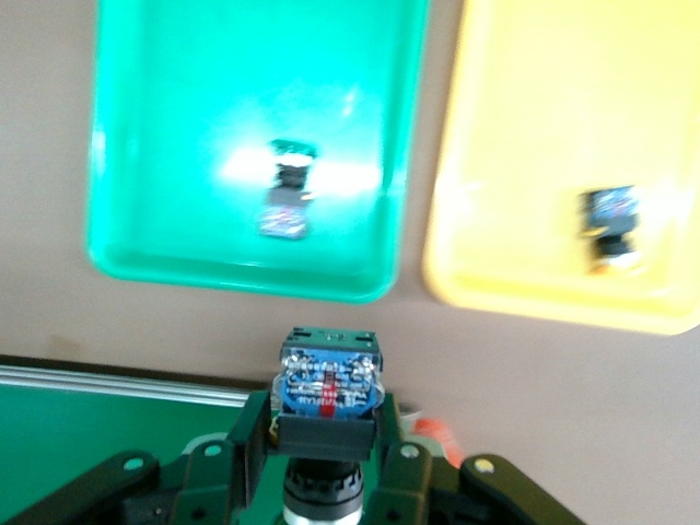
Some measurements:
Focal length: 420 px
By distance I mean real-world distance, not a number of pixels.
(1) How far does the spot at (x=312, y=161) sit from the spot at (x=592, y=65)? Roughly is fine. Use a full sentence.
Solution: The real-world distance between the spot at (x=592, y=65) and the spot at (x=312, y=161) is approximately 26 centimetres.
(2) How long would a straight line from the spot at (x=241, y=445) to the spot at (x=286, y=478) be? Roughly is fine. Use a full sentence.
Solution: The vector from the spot at (x=241, y=445) to the spot at (x=286, y=478) has a length of 4 centimetres.
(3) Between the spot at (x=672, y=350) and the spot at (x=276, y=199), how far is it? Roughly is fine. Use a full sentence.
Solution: The segment joining the spot at (x=276, y=199) and the spot at (x=672, y=350) has a length of 40 centimetres.
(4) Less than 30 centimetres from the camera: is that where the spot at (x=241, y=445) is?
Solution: yep
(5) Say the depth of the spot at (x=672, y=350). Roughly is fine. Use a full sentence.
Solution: The camera sees the spot at (x=672, y=350) at a depth of 41 centimetres.
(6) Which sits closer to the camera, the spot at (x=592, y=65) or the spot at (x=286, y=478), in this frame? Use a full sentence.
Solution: Of the spot at (x=286, y=478) and the spot at (x=592, y=65), the one nearer the lens is the spot at (x=286, y=478).
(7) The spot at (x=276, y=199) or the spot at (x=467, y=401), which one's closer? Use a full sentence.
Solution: Of the spot at (x=467, y=401) and the spot at (x=276, y=199), the shallower in depth is the spot at (x=276, y=199).
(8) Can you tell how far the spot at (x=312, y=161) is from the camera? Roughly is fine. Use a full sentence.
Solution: Along the camera's viewing axis, the spot at (x=312, y=161) is 37 centimetres out.
